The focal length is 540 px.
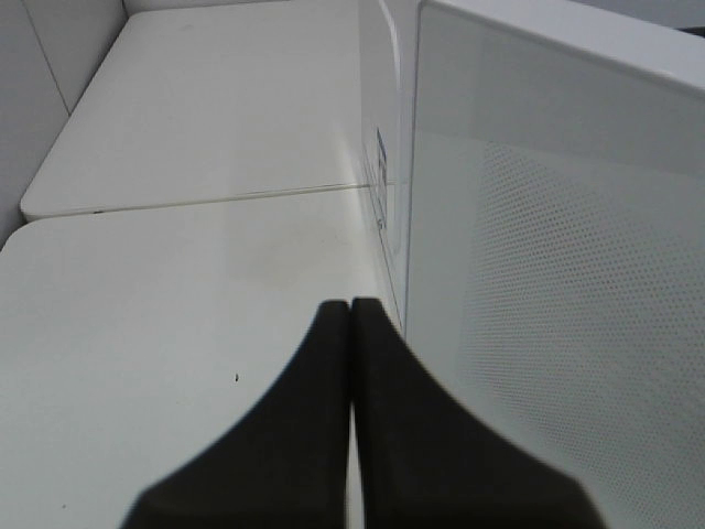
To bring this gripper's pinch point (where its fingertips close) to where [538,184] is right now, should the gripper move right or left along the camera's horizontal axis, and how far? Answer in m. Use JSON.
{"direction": "right", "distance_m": 0.072}

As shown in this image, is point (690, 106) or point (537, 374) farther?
point (537, 374)

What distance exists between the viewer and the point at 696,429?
0.628 ft

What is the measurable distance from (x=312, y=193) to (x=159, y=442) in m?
0.299

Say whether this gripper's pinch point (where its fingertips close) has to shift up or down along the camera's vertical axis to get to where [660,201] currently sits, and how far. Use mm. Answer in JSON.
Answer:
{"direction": "up", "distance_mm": 44}

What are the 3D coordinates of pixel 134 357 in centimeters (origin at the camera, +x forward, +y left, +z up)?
(40.7, 16.0, -8.7)

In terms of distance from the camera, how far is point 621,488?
0.234m

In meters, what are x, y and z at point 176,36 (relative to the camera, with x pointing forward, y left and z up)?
(0.969, 0.307, 0.360)

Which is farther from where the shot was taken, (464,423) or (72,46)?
(72,46)

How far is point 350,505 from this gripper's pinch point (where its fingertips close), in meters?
0.225

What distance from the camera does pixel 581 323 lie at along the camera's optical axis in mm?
220

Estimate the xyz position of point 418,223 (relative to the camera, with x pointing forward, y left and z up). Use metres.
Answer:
(0.292, -0.036, 0.009)

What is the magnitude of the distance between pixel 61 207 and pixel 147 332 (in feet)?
0.747

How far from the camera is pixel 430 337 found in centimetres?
32.6

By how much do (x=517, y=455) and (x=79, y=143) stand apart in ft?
2.372

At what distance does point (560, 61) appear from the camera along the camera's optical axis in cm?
17.9

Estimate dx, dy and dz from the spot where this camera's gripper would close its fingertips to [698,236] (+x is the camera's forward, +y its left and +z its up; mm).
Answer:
(45, -105, 33)

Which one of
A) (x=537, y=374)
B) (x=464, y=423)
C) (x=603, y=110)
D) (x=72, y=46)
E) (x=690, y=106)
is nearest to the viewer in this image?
(x=464, y=423)

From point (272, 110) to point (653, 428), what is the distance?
2.019 feet

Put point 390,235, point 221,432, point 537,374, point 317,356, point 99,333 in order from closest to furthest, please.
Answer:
point 317,356
point 537,374
point 221,432
point 390,235
point 99,333

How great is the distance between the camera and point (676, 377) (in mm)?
191

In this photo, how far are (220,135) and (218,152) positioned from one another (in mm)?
44

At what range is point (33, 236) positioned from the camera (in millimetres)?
541

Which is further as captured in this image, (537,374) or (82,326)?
(82,326)

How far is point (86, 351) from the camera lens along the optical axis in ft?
1.363

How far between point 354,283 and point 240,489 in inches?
15.84

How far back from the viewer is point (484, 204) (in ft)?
0.792
